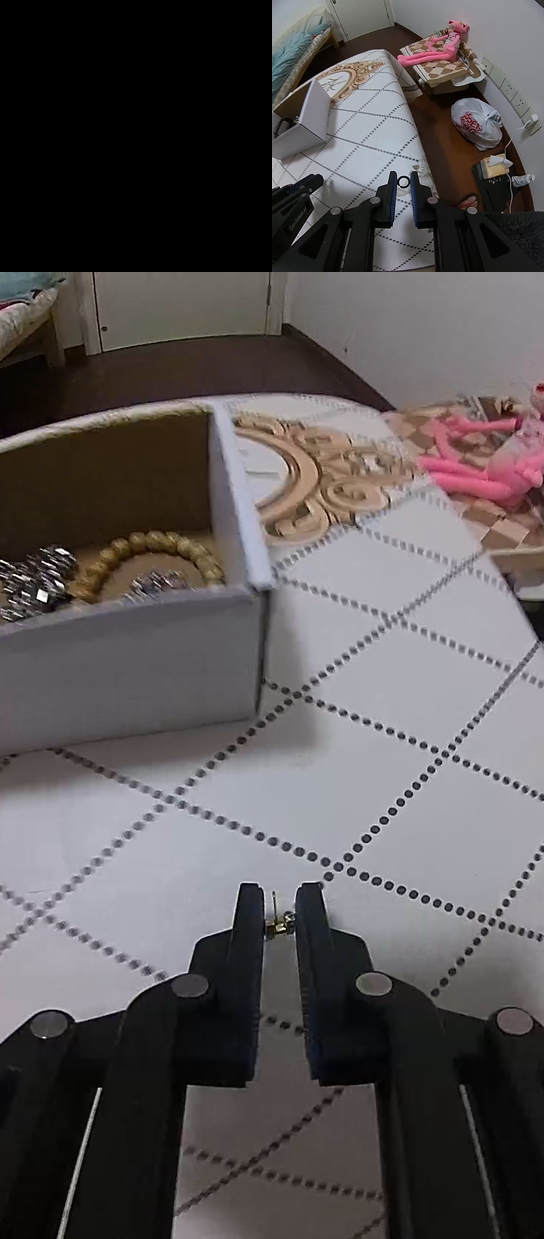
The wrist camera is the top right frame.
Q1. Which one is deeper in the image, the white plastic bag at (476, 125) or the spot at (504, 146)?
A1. The spot at (504, 146) sits farther back.

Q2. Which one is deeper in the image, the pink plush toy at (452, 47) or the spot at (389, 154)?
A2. The pink plush toy at (452, 47) sits farther back.

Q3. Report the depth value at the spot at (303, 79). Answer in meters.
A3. About 1.256 meters from the camera.

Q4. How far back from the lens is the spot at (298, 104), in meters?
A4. Looks like 0.220 meters.

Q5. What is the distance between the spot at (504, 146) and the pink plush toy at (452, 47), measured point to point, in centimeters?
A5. Just about 56.6 centimeters.

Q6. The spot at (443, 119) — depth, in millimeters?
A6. Around 686 millimeters.

